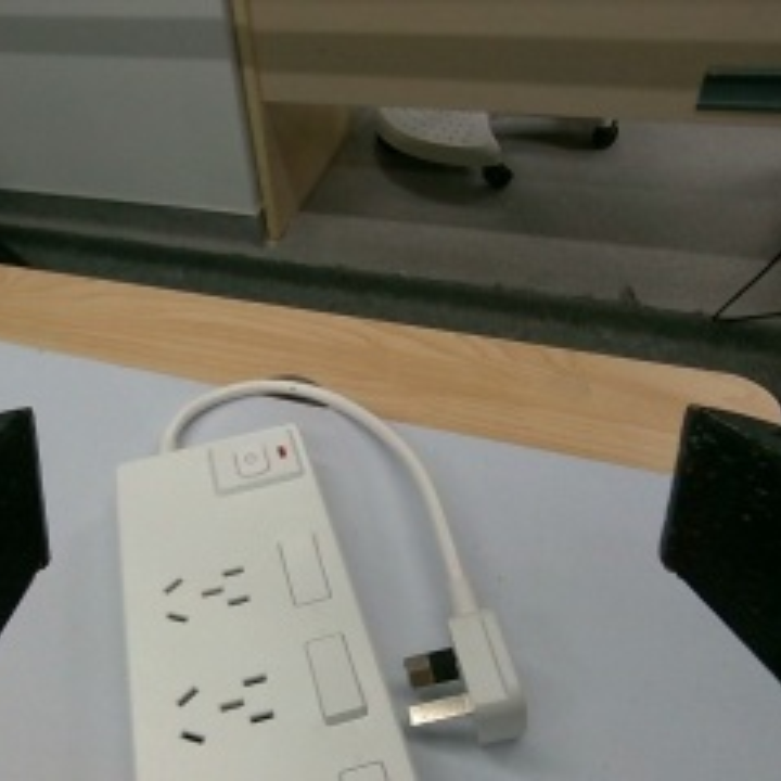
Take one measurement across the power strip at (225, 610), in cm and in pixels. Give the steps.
Physical span: about 8.6 cm
Endpoints: (124, 617), (357, 601)
Span in pixels = sqrt((357 - 124)^2 + (617 - 601)^2) = 234 px
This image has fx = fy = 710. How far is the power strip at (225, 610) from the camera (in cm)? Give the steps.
Distance from the camera = focal length * physical span / span in pixels = 710 * 8.6 / 234 = 26.1 cm
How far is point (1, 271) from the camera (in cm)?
52.9
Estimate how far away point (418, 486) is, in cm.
29.9
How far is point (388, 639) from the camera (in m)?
0.272
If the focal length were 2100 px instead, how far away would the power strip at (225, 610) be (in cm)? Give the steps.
Distance from the camera = focal length * physical span / span in pixels = 2100 * 8.6 / 234 = 77.2 cm
